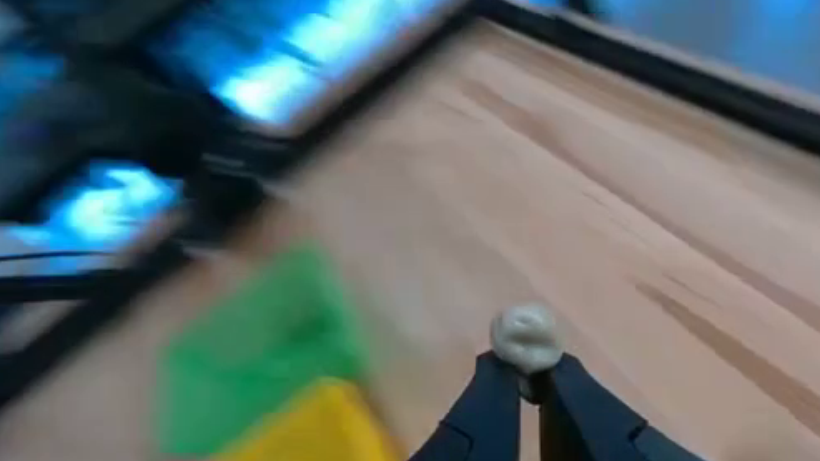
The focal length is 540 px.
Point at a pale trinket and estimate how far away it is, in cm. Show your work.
Location: (528, 338)
Edge pixels: (492, 349), (555, 329)
Size in the image = sqrt((555 - 492)**2 + (349 - 329)**2) = 66 px
True size ~ 1.3 cm
Distance = focal length * true size / size in the image = 540 * 1.3 / 66 = 10.6 cm
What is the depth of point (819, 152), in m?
0.340
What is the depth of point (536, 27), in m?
0.551
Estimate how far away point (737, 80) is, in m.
0.392
